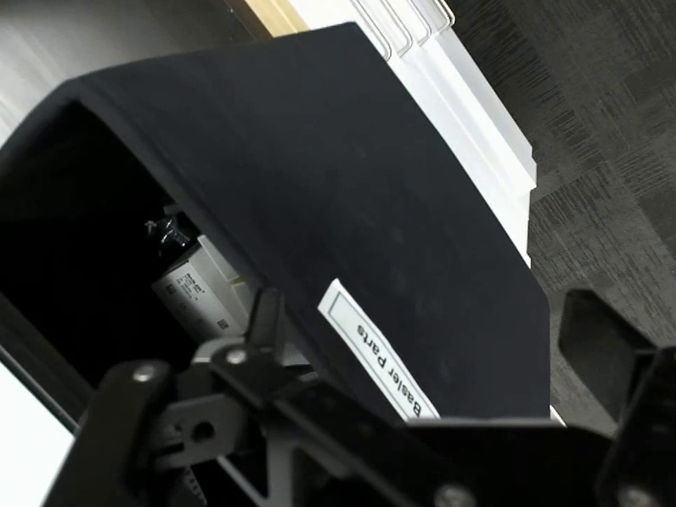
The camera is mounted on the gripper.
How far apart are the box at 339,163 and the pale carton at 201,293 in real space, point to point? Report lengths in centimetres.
24.4 centimetres
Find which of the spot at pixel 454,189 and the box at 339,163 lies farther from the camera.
the spot at pixel 454,189
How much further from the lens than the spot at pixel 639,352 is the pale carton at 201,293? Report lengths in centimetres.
34.4 centimetres
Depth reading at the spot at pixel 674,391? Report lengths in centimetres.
9.9 centimetres
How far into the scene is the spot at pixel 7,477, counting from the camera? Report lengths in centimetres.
20.3 centimetres
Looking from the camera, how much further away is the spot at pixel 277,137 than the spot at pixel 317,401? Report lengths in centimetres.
15.2 centimetres
